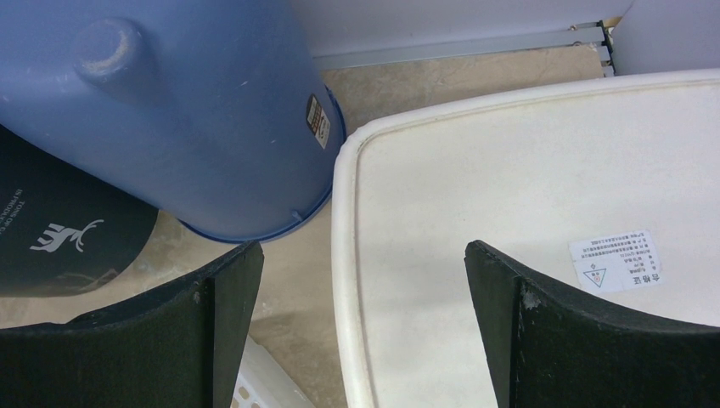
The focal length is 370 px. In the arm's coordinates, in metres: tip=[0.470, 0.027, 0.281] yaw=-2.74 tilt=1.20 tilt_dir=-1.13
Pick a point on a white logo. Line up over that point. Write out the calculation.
White logo: at (59, 233)
Where the gripper would land: (376, 271)
Offset right in the picture ≈ -0.291 m
Offset up in the picture ≈ 0.046 m
Picture right, in the arm's axes = (cos(yaw), sin(yaw)) = (cos(-2.74), sin(-2.74)) = (-0.920, -0.391)
Picture up, in the arm's axes = (-sin(yaw), cos(yaw)) = (0.391, -0.920)
Move = offset right * picture right + offset up * picture up = -0.291 * (-0.920, -0.391) + 0.046 * (0.391, -0.920) = (0.286, 0.071) m
New position = tip + move = (0.470, 0.027) + (0.286, 0.071) = (0.756, 0.098) m
Distance to move = sqrt(0.286^2 + 0.071^2) = 0.295 m
Lined up already (within 0.02 m)? 0.295 >= 0.02, so no
